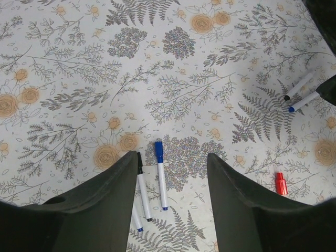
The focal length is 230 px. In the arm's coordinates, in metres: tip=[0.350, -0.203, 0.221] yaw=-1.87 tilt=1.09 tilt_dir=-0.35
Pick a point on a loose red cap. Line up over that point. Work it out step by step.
Loose red cap: pixel (281, 183)
Going straight down, the gripper lands at: (163, 169)
Error right in the picture ≈ 0.187 m
Error up in the picture ≈ -0.023 m
Picture right, in the arm's axes = (cos(yaw), sin(yaw)) = (cos(-1.87), sin(-1.87)) = (-0.295, -0.956)
Picture up, in the arm's axes = (-sin(yaw), cos(yaw)) = (0.956, -0.295)
Move = error right × picture right + error up × picture up = 0.187 × (-0.295, -0.956) + (-0.023) × (0.956, -0.295) = (-0.077, -0.172) m
Target = tip + move = (0.350, -0.203) + (-0.077, -0.172) = (0.273, -0.375) m
Distance to move = √((-0.077)² + (-0.172)²) = 0.188 m
Lined up before the move (within 0.02 m)? 0.188 ≥ 0.02, so no
